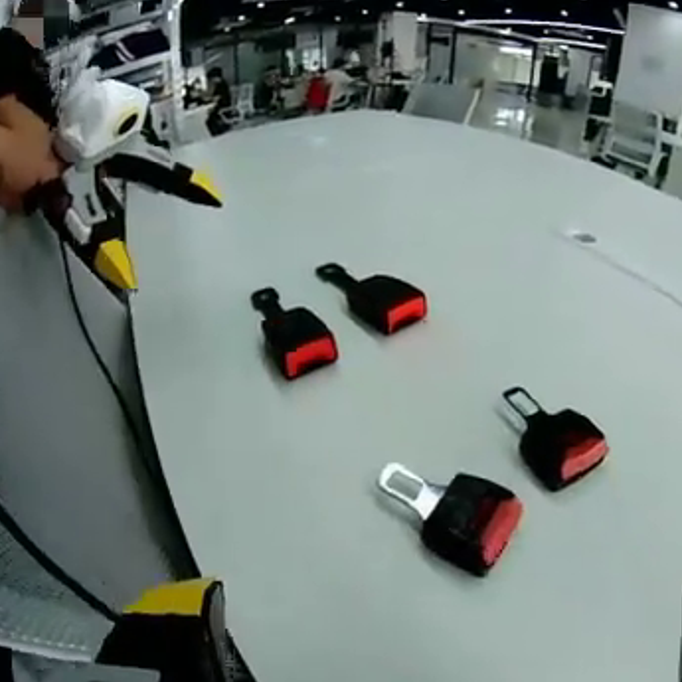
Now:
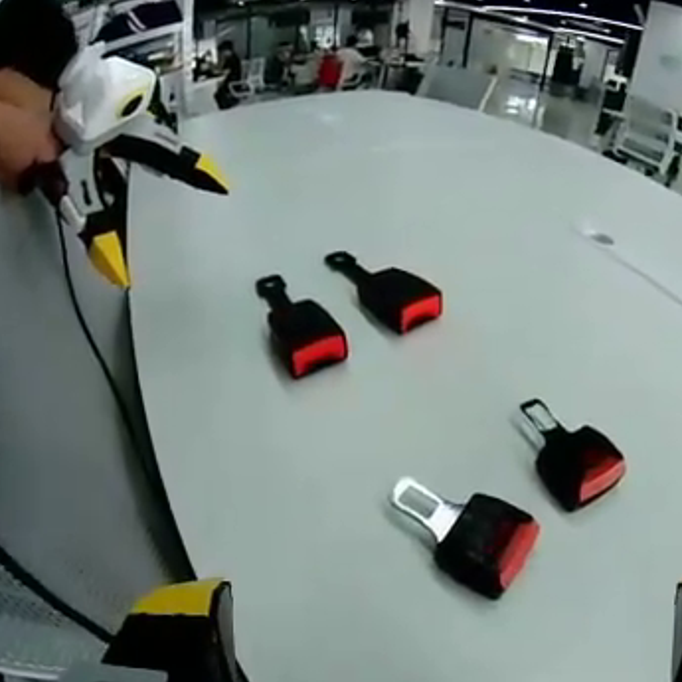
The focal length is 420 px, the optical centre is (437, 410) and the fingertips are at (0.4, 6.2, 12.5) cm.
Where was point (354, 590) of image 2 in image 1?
[345, 572]
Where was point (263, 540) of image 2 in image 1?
[260, 531]
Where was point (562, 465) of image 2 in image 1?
[544, 447]
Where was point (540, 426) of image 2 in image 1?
[523, 411]
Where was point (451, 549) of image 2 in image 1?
[435, 527]
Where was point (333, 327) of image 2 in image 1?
[323, 330]
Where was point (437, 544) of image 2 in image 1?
[423, 524]
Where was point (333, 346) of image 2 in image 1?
[323, 348]
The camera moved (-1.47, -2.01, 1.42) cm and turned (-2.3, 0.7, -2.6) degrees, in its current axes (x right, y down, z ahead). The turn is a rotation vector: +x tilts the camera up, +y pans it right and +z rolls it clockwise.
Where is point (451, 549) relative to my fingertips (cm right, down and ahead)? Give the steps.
Same point in image 1: (435, 527)
Lens distortion: small
Without the rotation = (435, 527) rotated by (2.3, -0.7, 2.6) degrees = (425, 509)
Disparity in y = 509 - 549 = -40 px
Pixels from centre = 509 - 410 = 99 px
Depth = (focal length * move down - pixels from centre * move ahead) / disparity = (420 * (-2.01) - 99 * 1.42) / (-40) = (-844.2 - 140.58) / (-40) = -984.78 / (-40) = 24.6 cm
Right of the camera ~ 0.9 cm
Down from the camera ~ 8.5 cm
Offset = (right, down, depth) - fingertips = (0.9, 8.5, 24.6) - (0.4, 6.2, 12.5) = (0.5, 2.3, 12.1) cm
Would closing now pinch that exact spot? no
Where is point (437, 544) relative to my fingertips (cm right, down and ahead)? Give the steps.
Same point in image 1: (423, 524)
Lens distortion: small
Without the rotation = (423, 524) rotated by (2.3, -0.7, 2.6) degrees = (413, 505)
Disparity in y = 505 - 544 = -39 px
Pixels from centre = 505 - 410 = 95 px
Depth = (focal length * move down - pixels from centre * move ahead) / disparity = (420 * (-2.01) - 95 * 1.42) / (-39) = (-844.2 - 134.9) / (-39) = -979.1 / (-39) = 25.1 cm
Right of the camera ~ 0.1 cm
Down from the camera ~ 8.3 cm
Offset = (right, down, depth) - fingertips = (0.1, 8.3, 25.1) - (0.4, 6.2, 12.5) = (-0.3, 2.1, 12.6) cm
Would closing now pinch that exact spot? no
